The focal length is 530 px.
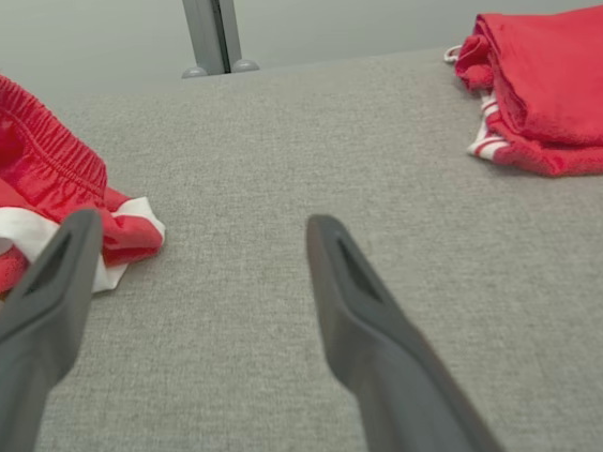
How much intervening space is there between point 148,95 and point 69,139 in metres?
0.200

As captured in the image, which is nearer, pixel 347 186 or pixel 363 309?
pixel 363 309

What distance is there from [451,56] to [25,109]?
298 mm

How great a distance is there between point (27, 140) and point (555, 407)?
0.734ft

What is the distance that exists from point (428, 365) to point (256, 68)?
2.178ft

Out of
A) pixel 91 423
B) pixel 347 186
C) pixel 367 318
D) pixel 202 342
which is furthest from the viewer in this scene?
pixel 347 186

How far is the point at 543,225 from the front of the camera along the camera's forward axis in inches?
9.87

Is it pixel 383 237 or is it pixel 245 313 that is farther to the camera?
pixel 383 237

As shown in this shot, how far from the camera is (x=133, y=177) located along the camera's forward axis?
0.971 feet

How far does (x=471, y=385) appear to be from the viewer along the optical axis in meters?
0.197

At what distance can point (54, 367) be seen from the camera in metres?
0.078

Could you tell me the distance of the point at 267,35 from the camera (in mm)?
675

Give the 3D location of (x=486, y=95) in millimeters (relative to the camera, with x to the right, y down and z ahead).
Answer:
(109, -79, 335)

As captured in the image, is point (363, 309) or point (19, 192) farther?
point (19, 192)

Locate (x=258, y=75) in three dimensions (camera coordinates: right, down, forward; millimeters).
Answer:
(-35, -121, 416)

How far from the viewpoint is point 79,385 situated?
19.7 cm

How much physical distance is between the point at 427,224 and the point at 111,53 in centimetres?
57.8

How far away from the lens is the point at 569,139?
0.890 ft

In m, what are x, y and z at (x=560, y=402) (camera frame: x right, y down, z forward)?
(0.084, 0.058, 0.193)

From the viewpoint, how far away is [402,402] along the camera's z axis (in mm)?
74

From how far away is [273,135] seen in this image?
0.323 meters

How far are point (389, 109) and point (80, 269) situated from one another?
27.7 centimetres

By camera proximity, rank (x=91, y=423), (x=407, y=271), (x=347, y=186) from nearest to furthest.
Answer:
1. (x=91, y=423)
2. (x=407, y=271)
3. (x=347, y=186)
